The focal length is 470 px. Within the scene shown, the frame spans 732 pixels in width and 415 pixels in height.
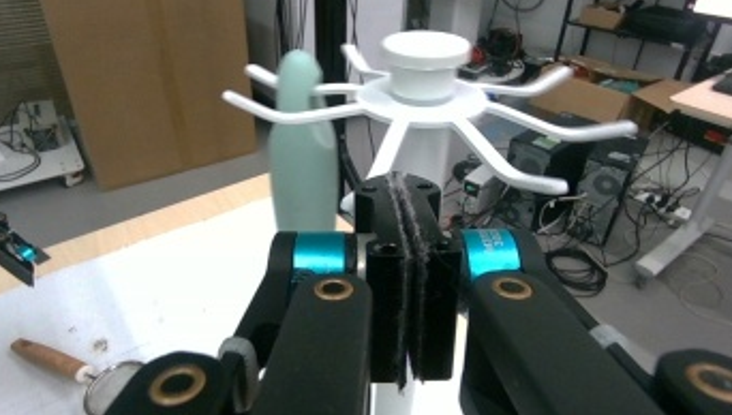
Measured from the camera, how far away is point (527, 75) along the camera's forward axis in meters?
3.17

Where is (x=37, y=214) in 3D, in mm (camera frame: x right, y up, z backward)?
(-1322, -30, -1801)

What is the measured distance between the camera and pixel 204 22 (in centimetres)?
185.5

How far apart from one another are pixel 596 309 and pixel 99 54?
6.467ft

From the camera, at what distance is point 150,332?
1.891ft

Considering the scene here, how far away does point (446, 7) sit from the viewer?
2.99 metres

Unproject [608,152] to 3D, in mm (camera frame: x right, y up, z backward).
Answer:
(860, 195, -1682)

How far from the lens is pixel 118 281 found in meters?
0.65

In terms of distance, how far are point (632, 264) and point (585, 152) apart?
1.419ft

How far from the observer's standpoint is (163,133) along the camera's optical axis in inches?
78.00

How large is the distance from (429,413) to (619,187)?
1416mm

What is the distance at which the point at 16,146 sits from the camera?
2046 millimetres

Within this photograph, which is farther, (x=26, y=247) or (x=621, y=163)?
(x=621, y=163)

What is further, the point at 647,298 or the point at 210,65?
the point at 210,65

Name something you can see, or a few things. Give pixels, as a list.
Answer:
- mint whisk handle [307, 155]

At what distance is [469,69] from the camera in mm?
2932

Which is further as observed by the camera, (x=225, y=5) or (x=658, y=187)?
(x=658, y=187)

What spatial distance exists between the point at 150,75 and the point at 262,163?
0.62 m
